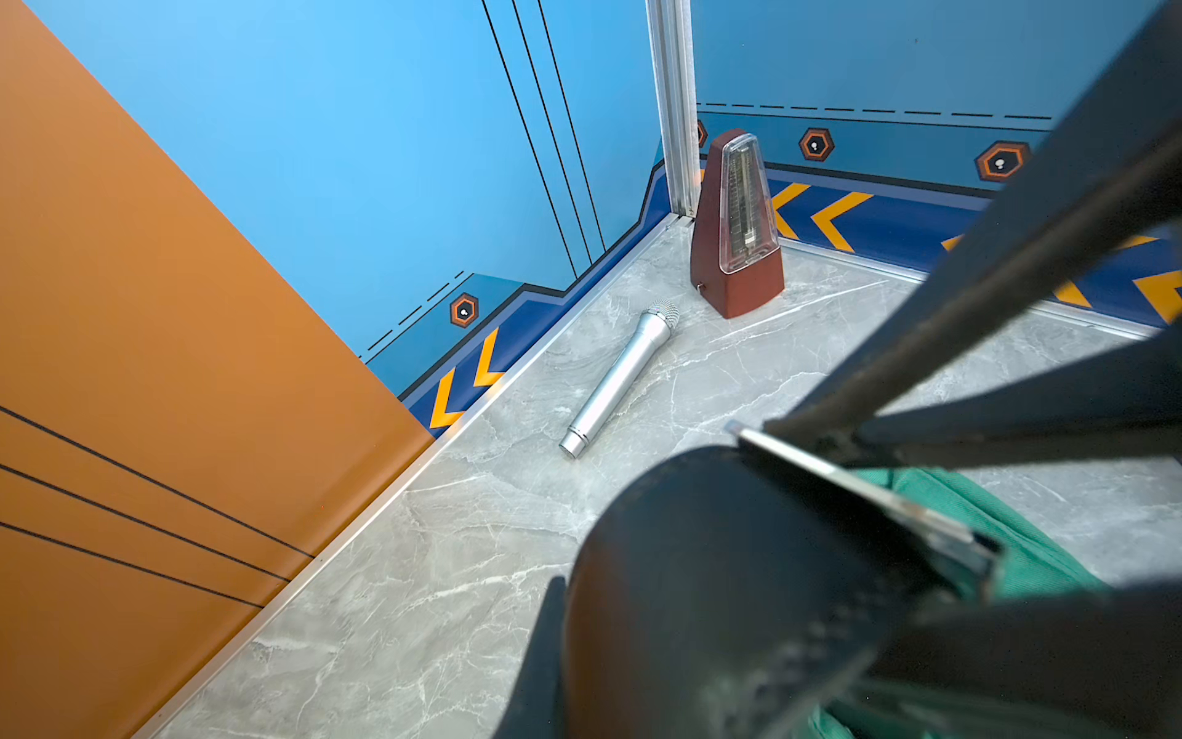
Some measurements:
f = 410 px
How long would the brown metronome at (x=736, y=268) be if I held it up to a ruler?
[1] 38 cm
[2] 21 cm
[3] 11 cm
2
